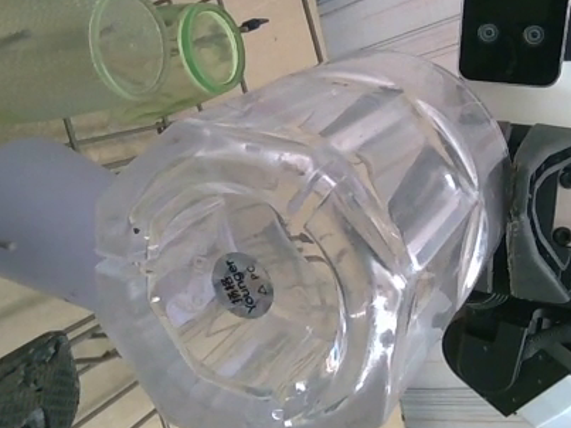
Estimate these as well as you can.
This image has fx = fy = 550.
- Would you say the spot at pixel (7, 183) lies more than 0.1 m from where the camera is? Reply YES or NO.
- YES.
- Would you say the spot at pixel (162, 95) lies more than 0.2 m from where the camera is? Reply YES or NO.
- YES.
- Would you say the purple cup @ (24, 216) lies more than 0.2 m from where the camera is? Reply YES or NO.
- YES.
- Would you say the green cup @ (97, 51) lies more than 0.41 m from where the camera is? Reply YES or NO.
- NO.
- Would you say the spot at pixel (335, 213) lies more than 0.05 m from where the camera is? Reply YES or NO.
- YES.
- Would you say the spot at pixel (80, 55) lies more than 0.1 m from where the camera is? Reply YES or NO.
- YES.
